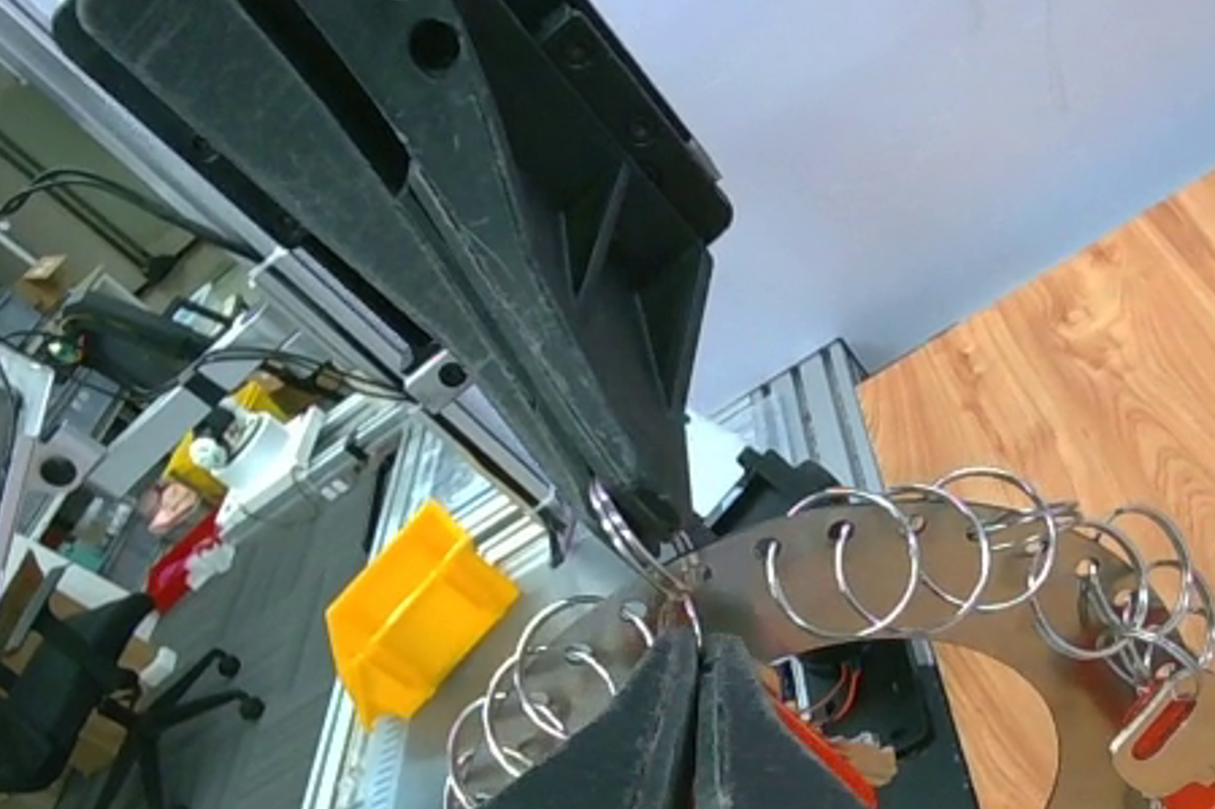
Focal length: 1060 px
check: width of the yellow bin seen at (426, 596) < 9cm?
No.
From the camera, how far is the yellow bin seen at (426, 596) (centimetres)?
87.2cm.
